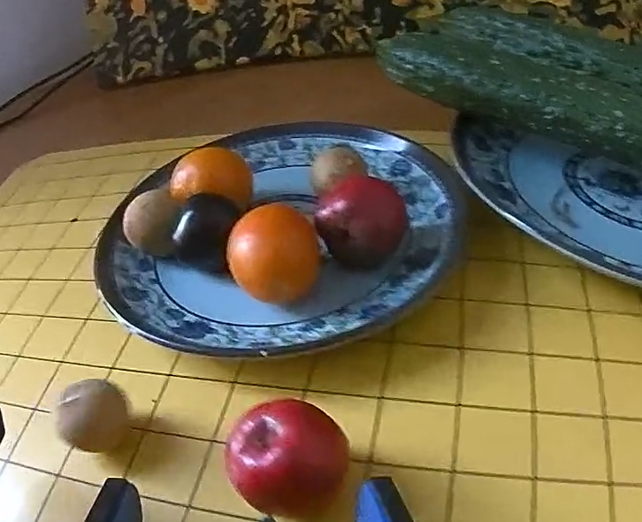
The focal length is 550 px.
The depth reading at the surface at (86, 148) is 338 millimeters.
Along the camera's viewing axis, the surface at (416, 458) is 142 millimeters out.
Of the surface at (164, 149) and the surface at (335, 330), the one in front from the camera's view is the surface at (335, 330).
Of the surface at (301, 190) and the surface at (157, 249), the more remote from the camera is the surface at (301, 190).
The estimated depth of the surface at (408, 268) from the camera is 193 millimeters.
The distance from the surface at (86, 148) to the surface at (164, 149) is 74 millimeters.
